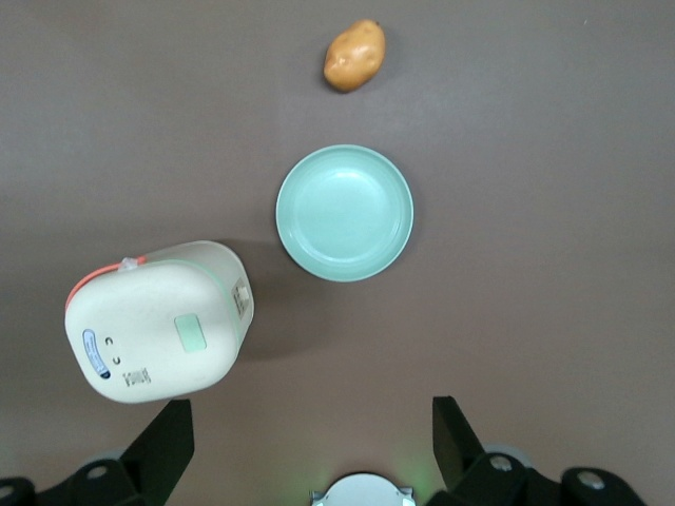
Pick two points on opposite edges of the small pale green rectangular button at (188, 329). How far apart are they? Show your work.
True size ≈ 4.4 cm
Endpoints: (184, 315), (196, 350)
Size in pixels = √((196 − 184)² + (350 − 315)²) = 37 px
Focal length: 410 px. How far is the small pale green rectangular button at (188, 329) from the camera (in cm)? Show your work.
Distance = focal length × true size / size in pixels = 410 × 4.4 / 37 = 48.8 cm
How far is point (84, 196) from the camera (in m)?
0.603
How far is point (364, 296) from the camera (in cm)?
64.6
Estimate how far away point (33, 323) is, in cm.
65.0
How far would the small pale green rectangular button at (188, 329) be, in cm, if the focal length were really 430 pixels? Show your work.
Distance = focal length × true size / size in pixels = 430 × 4.4 / 37 = 51.1 cm
